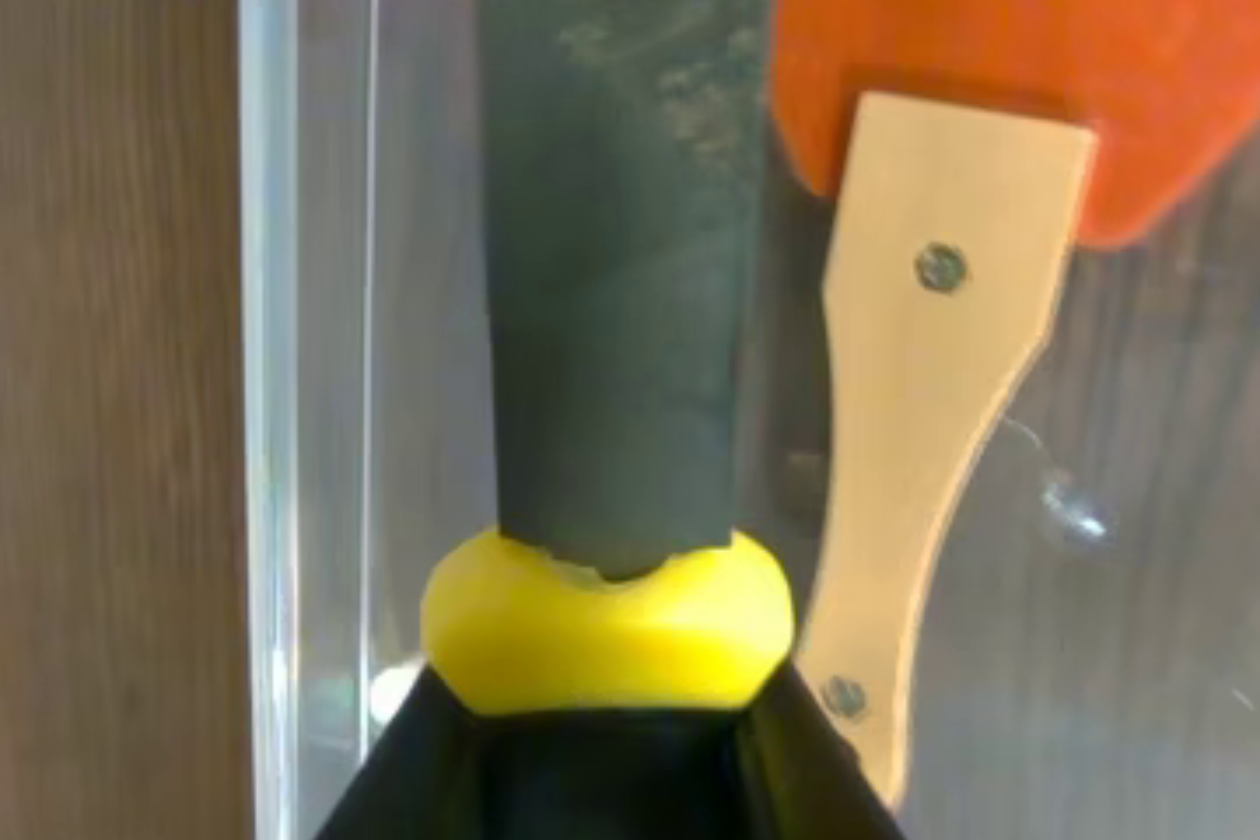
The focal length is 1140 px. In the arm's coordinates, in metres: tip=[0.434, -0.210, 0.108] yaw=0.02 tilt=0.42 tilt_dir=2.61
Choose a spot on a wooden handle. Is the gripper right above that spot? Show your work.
Wooden handle: at (960, 183)
Going straight down, the gripper lands at: (610, 705)
Offset right in the image ≈ 0.018 m
Offset up in the image ≈ 0.033 m
Image right, in the arm's axes = (cos(yaw), sin(yaw)) = (cos(0.02), sin(0.02)) = (1.000, 0.020)
Image up, in the arm's axes = (-sin(yaw), cos(yaw)) = (-0.020, 1.000)
Move = offset right × image right + offset up × image up = 0.018 × (1.000, 0.020) + 0.033 × (-0.020, 1.000) = (0.017, 0.033) m
New position = tip + move = (0.434, -0.210) + (0.017, 0.033) = (0.451, -0.177) m
Length of the move = √(0.017² + 0.033²) = 0.037 m
Lined up (within 0.02 m)? 0.037 ≥ 0.02, so no
